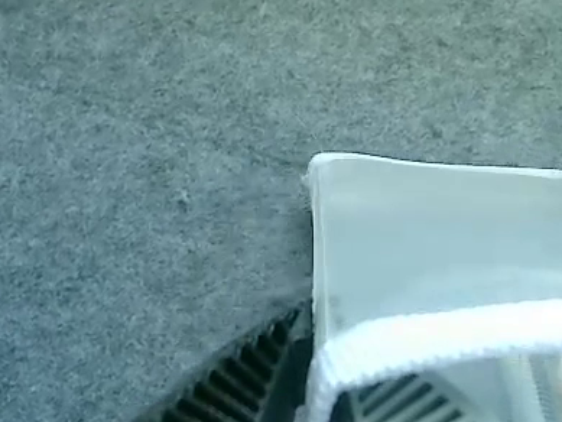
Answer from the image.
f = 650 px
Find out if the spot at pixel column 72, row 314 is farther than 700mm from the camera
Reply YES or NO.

NO

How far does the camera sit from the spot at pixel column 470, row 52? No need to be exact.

approx. 33cm

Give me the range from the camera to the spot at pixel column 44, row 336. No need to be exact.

approx. 31cm

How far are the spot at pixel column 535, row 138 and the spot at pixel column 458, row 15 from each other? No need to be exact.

approx. 8cm

